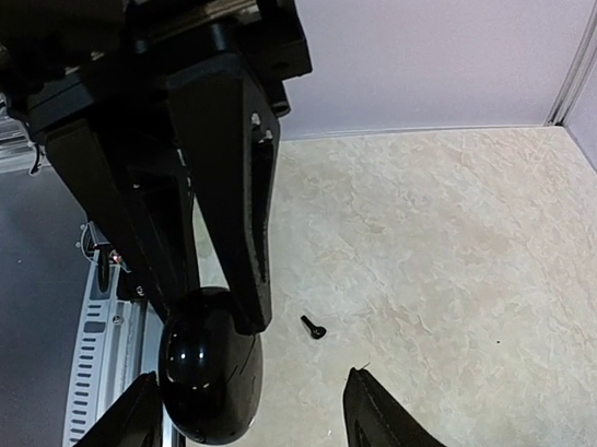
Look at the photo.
Prompt: From the fingertips, how would one move along the gripper's axes to arrive at the case @ x=211, y=376? Give it in cm. Count right and up and forward as positive.
Response: (-1.1, 0.7, 0.0)

